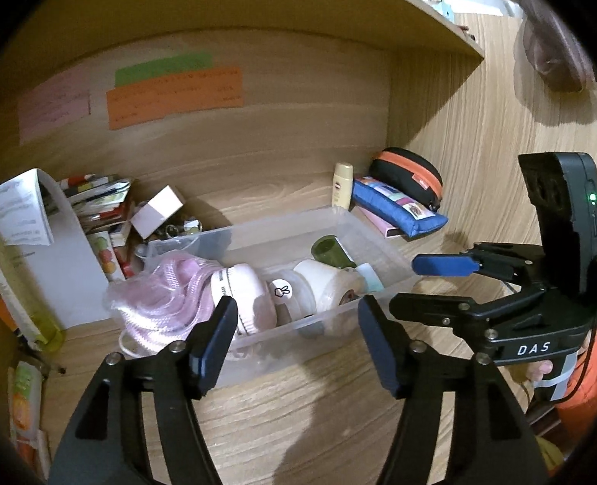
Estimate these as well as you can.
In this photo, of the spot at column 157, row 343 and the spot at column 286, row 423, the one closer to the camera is the spot at column 157, row 343.
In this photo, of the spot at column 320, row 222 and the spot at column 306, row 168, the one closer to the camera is the spot at column 320, row 222.
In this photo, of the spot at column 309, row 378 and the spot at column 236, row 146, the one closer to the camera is the spot at column 309, row 378.
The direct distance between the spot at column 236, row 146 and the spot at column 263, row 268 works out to 19cm.
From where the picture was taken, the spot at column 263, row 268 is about 33cm away.
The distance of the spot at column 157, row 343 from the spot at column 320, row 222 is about 26cm.
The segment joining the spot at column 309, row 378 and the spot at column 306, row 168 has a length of 35cm.
